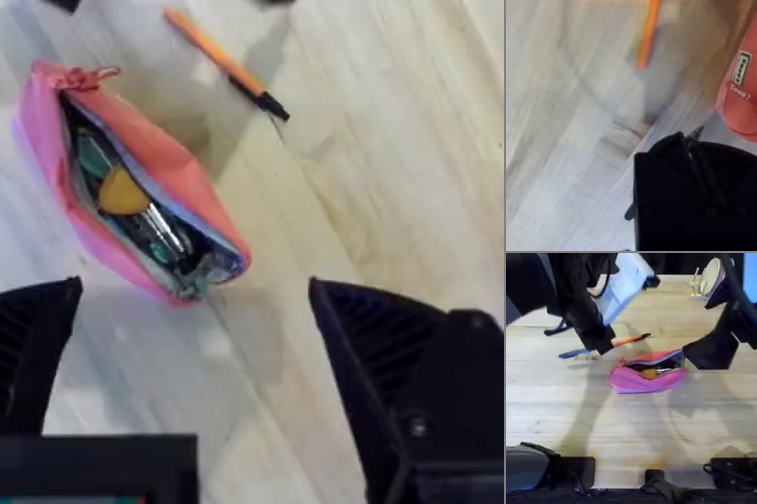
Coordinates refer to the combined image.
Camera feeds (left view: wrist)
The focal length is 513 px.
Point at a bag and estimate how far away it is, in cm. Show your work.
Position in the image: (130, 197)
Opposite edges: (52, 64), (201, 297)
Span in pixels = √((201 - 52)² + (297 - 64)²) = 277 px
Actual span ≈ 20.9 cm
Depth = focal length × actual span / span in pixels = 513 × 20.9 / 277 = 38.7 cm
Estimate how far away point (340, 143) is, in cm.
47.7
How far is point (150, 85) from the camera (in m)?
0.45
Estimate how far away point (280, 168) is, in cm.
46.8
